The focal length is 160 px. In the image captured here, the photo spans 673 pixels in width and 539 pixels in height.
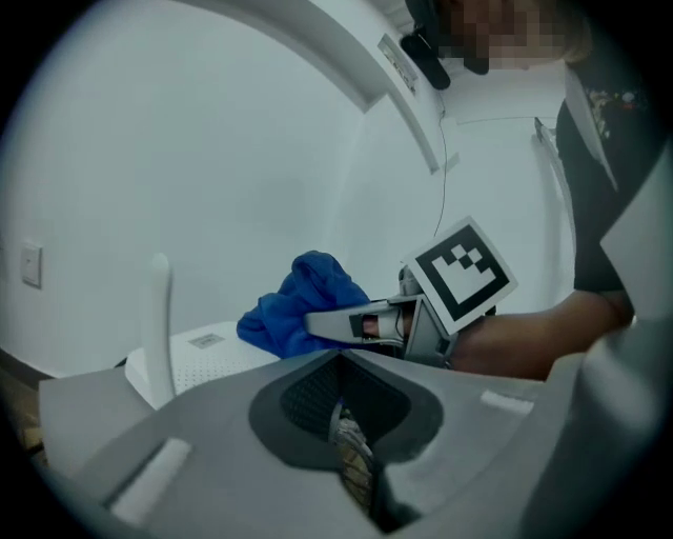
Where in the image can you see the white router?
(210, 352)

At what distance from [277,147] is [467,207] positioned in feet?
3.726

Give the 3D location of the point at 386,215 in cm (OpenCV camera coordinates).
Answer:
(19.6, -21.9, 60.4)

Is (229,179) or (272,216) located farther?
(272,216)

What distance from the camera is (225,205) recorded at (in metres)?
0.334

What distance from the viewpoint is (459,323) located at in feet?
0.266

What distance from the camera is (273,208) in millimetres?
421

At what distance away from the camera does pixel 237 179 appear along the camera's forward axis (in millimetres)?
338

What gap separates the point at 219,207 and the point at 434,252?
447 millimetres

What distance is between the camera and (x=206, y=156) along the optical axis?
0.897 ft

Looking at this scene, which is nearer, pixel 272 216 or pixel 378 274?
pixel 272 216

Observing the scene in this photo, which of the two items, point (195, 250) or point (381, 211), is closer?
point (195, 250)

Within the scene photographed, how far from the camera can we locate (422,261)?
0.331 ft

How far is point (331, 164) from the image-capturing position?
0.523m

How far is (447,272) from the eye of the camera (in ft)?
0.302

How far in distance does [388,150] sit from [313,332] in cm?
75.8

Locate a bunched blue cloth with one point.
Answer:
(289, 311)

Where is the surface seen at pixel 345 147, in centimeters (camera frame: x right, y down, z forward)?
(3.2, -49.3, 54.9)

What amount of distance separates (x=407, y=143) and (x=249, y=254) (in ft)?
3.093
